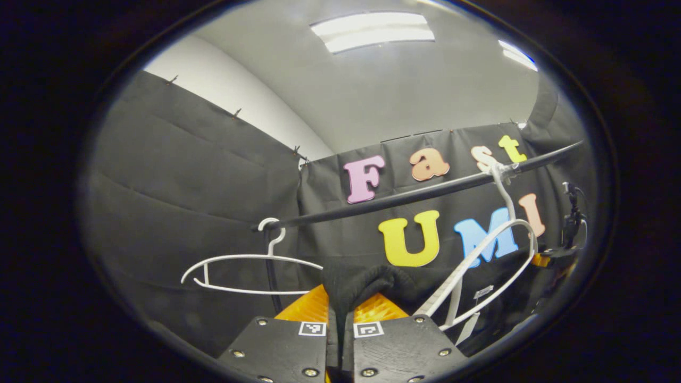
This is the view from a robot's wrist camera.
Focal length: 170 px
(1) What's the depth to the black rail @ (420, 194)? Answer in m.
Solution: 0.223m
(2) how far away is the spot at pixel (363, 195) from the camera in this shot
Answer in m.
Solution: 1.075m
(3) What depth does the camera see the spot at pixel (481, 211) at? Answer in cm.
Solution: 69.6cm
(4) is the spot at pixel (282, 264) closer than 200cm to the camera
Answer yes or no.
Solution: yes
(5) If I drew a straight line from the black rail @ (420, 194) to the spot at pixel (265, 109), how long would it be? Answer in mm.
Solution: 1868mm
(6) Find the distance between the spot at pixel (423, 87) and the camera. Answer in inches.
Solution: 63.0in
